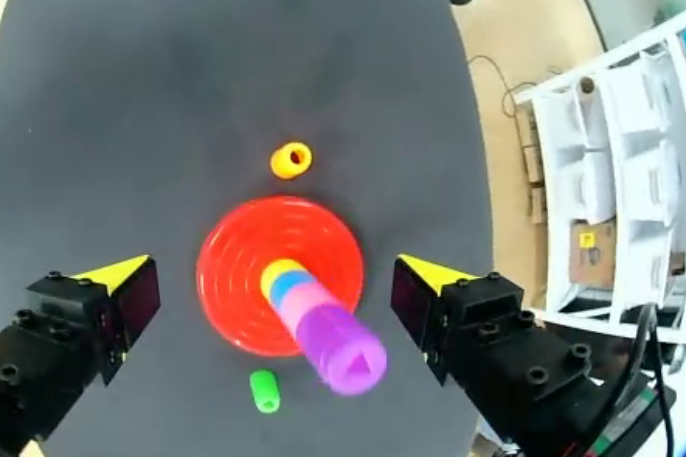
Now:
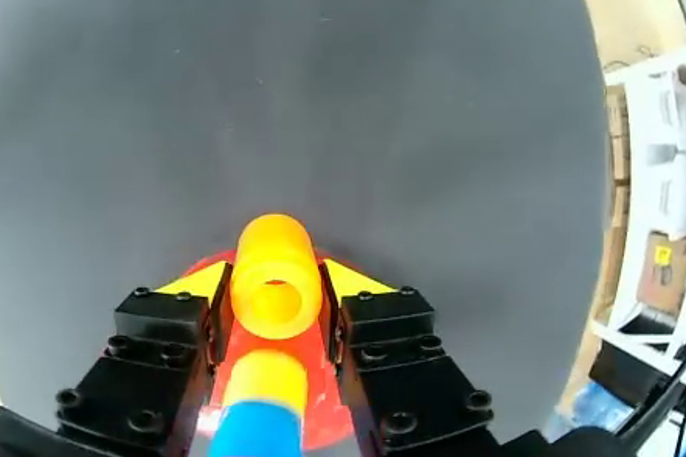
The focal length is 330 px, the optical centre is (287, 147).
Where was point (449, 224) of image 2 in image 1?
[378, 179]
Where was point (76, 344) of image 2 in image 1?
hidden
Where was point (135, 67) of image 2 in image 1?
[188, 90]
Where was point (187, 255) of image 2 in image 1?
[227, 207]
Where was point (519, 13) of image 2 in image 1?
[414, 59]
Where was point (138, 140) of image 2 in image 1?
[193, 136]
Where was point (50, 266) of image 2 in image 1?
[109, 234]
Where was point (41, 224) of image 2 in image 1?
[103, 201]
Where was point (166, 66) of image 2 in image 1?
[210, 91]
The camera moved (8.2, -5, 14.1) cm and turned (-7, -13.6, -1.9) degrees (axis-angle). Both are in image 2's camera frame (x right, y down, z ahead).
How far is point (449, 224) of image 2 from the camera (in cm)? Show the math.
Match in image 1: (378, 179)
Lens distortion: too large to triangulate
Depth ≈ 18.5 cm
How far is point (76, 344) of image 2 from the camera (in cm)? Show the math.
Match in image 1: hidden, so can't triangulate
Depth ≈ 20.0 cm
